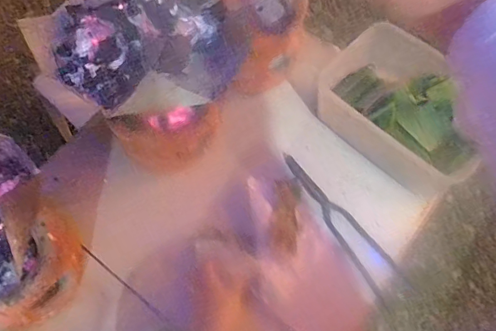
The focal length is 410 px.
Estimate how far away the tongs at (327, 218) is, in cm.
68.5
